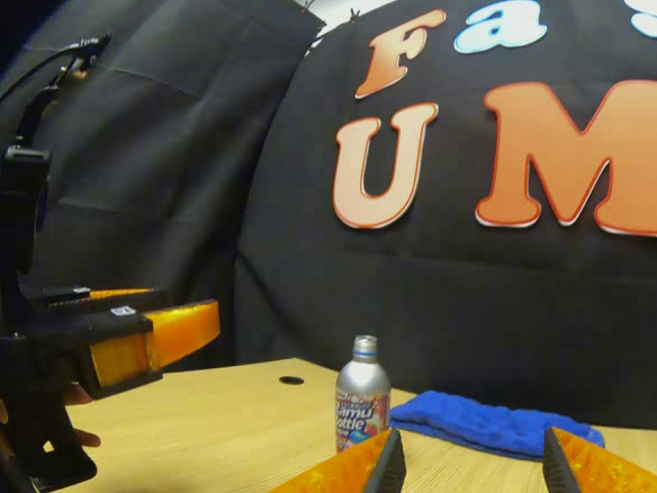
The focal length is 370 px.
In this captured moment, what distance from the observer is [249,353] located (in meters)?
1.054

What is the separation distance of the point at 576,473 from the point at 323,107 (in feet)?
3.893

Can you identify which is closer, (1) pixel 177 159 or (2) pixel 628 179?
(2) pixel 628 179

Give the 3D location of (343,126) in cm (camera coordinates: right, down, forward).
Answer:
(2.0, -38.3, 98.4)

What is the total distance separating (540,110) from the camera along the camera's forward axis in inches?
21.13

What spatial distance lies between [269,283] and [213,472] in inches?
27.59

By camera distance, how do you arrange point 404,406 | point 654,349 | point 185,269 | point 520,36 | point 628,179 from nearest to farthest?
point 654,349 → point 628,179 → point 404,406 → point 520,36 → point 185,269

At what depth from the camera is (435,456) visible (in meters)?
0.394

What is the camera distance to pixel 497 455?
375 millimetres

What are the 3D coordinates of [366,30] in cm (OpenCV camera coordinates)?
(4.2, -88.7, 110.7)

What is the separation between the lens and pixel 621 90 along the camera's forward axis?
0.411 metres

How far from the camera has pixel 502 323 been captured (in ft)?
1.793

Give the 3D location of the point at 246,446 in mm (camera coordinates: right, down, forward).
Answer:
(-142, 296, 426)

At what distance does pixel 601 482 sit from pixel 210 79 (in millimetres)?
1322

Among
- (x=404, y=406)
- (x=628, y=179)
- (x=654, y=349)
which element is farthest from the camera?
(x=404, y=406)

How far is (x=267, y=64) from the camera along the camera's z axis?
1197 mm

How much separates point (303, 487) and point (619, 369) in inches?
21.51

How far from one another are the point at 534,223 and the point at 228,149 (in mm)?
913

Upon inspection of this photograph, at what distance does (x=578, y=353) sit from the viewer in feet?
1.440

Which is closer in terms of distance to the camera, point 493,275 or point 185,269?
point 493,275

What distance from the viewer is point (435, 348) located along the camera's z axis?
636 millimetres

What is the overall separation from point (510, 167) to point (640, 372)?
0.466m

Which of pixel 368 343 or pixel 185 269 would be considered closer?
pixel 368 343
